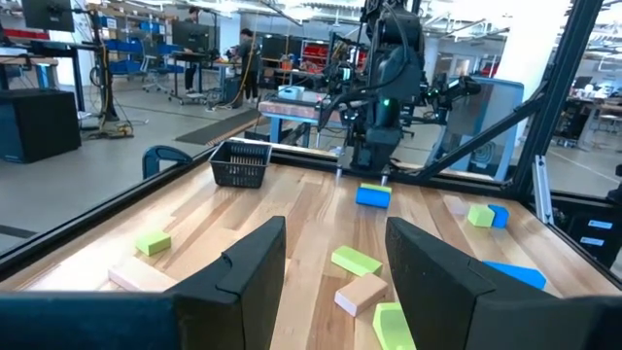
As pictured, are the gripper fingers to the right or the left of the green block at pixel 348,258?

left

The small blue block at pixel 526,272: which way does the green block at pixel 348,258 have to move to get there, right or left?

right

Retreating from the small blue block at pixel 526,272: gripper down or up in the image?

up

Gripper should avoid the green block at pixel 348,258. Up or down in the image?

up

